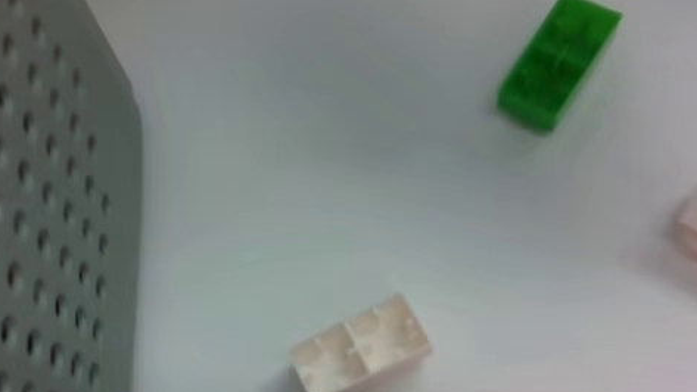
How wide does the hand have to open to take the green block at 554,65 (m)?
0.016 m
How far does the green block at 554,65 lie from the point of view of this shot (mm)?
224 mm
